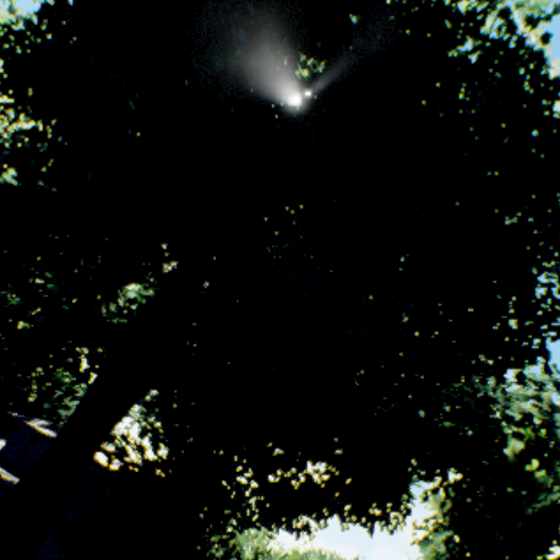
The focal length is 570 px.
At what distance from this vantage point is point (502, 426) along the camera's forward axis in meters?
23.5

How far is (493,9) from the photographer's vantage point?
1772 centimetres

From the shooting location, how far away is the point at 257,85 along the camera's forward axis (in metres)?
16.8

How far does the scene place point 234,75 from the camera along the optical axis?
17.1 metres

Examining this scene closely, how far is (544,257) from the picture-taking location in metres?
16.9

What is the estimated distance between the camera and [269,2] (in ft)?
53.4

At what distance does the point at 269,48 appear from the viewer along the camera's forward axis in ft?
54.6

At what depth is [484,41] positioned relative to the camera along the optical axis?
18362 mm

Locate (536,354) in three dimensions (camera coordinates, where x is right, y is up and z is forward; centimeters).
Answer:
(641, -198, 1471)

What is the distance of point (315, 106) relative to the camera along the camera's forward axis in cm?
1700
